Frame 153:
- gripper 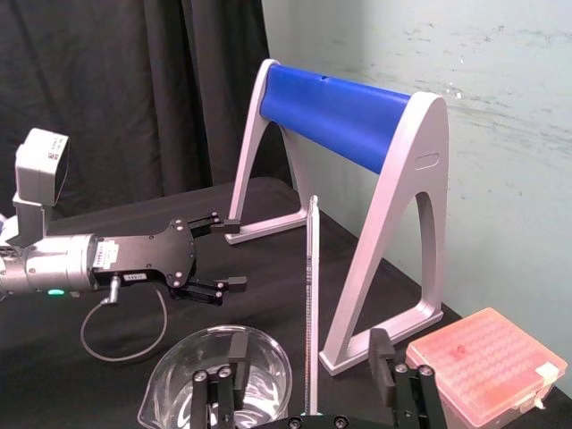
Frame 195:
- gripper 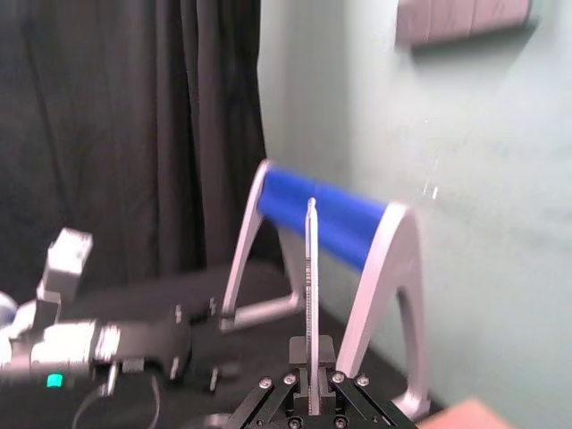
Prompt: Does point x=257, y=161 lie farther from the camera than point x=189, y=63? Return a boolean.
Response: true

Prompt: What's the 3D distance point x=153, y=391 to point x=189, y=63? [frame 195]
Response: About 79 cm.

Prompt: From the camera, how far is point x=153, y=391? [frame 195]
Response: 46 cm.

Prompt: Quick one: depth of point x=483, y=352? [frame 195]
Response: 68 cm, roughly.

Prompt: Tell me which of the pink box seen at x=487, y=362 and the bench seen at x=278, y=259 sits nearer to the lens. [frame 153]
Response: That would be the pink box.

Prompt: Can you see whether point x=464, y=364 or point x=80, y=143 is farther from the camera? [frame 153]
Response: Point x=80, y=143, it's more distant.

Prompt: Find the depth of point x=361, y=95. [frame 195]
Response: It's roughly 89 cm from the lens.

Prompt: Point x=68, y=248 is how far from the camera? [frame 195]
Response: I'd estimate 28 cm.

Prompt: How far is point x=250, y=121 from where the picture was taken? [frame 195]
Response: About 103 cm from the camera.

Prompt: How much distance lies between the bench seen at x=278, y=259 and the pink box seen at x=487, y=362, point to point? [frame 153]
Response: Close to 31 cm.

